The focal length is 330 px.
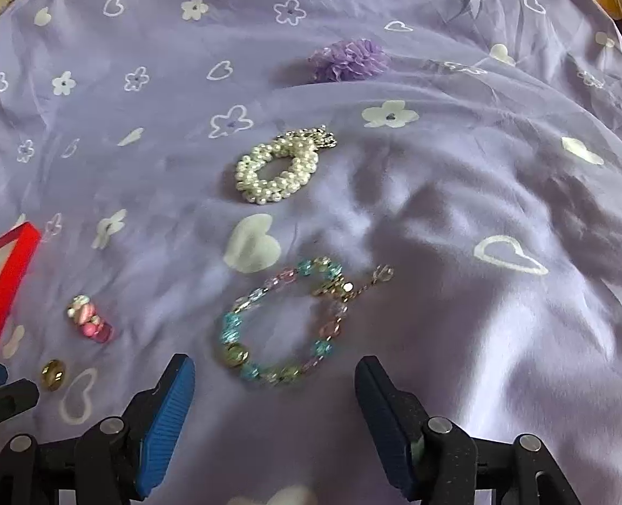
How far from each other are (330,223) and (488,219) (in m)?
0.087

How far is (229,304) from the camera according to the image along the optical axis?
0.168m

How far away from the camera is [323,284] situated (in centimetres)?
16.0

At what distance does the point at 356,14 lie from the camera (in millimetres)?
374

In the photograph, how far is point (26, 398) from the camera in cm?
13.0

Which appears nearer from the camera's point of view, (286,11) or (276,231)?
(276,231)

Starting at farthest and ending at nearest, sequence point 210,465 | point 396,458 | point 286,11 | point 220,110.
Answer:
point 286,11, point 220,110, point 210,465, point 396,458

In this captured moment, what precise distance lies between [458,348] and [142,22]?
563 mm

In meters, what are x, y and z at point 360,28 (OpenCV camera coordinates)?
(0.075, -0.300, 0.369)

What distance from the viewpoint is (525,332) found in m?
0.109

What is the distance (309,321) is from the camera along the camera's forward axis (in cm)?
14.9

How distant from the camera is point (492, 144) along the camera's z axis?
0.622 feet

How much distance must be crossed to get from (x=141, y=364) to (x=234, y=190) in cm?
13.0

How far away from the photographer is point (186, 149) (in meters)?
0.279

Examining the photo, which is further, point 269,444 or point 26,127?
point 26,127

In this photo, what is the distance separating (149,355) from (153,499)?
0.262ft

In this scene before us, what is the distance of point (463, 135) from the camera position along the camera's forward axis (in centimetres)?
19.8

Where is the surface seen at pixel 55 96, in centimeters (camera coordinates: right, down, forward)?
(-40.5, -27.0, 38.2)

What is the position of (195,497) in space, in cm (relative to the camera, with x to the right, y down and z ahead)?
(-4.2, 9.5, 9.8)

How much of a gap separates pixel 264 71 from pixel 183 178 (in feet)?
0.617

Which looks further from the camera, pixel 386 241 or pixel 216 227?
pixel 216 227

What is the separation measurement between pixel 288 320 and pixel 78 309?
0.154m

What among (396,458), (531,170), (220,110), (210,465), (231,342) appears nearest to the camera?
(396,458)
